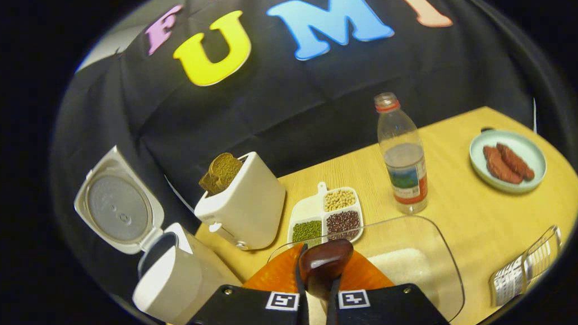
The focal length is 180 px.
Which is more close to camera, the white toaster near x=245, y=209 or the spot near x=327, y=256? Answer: the spot near x=327, y=256
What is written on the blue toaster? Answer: The toaster is white, not blue, and no writing can be made out on it.
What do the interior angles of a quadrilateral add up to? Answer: 360 degrees
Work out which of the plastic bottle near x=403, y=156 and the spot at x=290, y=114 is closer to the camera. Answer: the plastic bottle near x=403, y=156
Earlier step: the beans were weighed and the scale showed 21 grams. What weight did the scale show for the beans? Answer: 21 grams
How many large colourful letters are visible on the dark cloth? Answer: Four letters
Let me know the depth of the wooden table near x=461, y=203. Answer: about 19.6cm
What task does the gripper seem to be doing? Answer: Picking up or moving a dark reddish-brown object
